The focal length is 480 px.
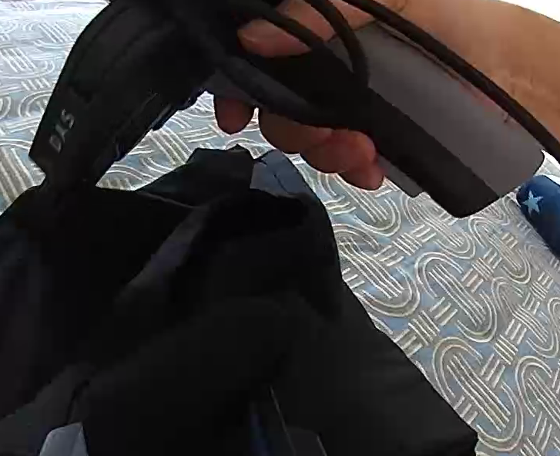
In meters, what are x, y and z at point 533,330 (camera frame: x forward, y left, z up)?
(0.375, -0.231, -0.083)

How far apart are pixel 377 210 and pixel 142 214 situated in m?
0.228

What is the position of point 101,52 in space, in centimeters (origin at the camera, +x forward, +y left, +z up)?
(14.2, 5.6, 6.0)

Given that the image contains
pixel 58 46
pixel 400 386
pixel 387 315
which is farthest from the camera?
pixel 58 46

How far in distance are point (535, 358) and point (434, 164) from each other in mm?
272

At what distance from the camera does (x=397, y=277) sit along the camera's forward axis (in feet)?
1.164

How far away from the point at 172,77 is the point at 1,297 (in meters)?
0.135

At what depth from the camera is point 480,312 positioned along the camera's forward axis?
1.198ft

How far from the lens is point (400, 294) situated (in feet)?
1.118

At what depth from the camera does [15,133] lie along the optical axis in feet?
0.997

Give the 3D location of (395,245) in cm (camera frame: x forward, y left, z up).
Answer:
(38.7, -9.6, -1.3)

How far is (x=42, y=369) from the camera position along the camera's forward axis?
0.596ft

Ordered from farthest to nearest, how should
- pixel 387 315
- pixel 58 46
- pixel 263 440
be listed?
pixel 58 46, pixel 387 315, pixel 263 440

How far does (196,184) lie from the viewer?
305 mm

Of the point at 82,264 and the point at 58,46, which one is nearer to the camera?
the point at 82,264

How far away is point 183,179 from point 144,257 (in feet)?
0.264

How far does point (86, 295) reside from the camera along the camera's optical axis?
8.57 inches

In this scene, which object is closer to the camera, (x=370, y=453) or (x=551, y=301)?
(x=370, y=453)

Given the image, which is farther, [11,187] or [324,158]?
[11,187]

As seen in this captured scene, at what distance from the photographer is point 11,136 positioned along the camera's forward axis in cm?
30.1

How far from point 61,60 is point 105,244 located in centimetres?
26.5

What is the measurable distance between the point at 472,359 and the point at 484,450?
0.077 m

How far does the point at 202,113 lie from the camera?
1.387ft
